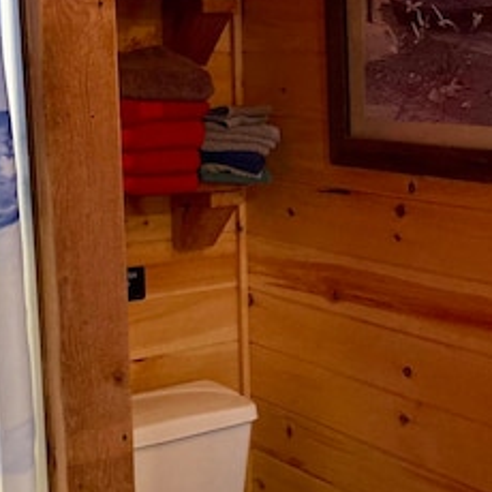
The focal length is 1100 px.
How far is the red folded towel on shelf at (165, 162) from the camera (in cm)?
236.3
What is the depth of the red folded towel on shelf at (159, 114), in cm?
233.4
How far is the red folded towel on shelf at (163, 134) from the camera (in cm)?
235.7
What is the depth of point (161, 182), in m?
2.39
